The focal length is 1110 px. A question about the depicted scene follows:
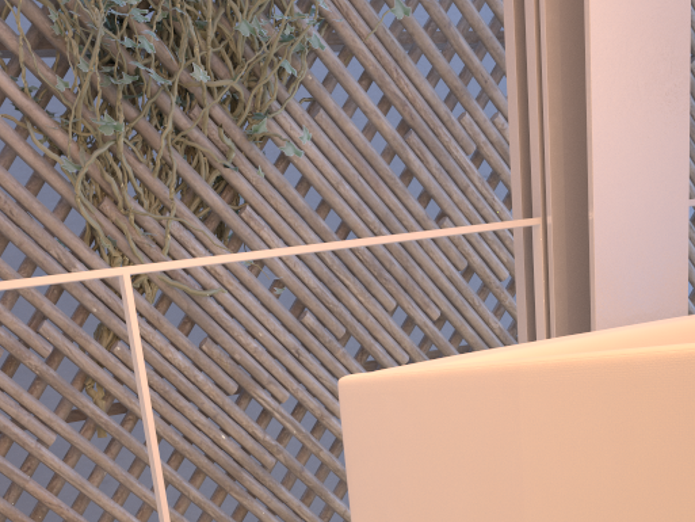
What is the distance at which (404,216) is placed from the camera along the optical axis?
3.39 meters

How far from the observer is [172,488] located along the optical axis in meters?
4.37

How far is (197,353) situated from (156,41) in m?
0.66

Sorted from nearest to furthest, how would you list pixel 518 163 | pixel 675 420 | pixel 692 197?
pixel 675 420, pixel 518 163, pixel 692 197

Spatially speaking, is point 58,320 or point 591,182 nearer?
point 591,182

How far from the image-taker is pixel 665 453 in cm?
72

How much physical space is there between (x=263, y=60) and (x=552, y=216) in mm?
1685

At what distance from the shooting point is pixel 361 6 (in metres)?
3.37

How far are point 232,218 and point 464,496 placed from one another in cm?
223

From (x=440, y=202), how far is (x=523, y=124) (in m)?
1.79

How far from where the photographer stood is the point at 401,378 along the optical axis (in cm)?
98

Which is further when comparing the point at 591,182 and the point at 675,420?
the point at 591,182

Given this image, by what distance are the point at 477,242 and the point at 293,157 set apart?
2.04 feet

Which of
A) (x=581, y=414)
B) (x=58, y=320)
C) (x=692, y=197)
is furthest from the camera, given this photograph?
(x=692, y=197)

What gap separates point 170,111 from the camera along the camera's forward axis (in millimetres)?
2944

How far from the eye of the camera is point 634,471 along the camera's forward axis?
2.43 ft

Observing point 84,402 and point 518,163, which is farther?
point 84,402

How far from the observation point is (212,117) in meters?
3.10

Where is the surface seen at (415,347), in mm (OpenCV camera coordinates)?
(192, 220, 3368)

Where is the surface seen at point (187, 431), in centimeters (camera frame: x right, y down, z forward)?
(-40, 38, 294)

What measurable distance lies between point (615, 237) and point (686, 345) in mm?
860

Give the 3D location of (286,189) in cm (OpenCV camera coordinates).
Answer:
(-15, -16, 318)

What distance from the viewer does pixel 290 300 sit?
469 centimetres
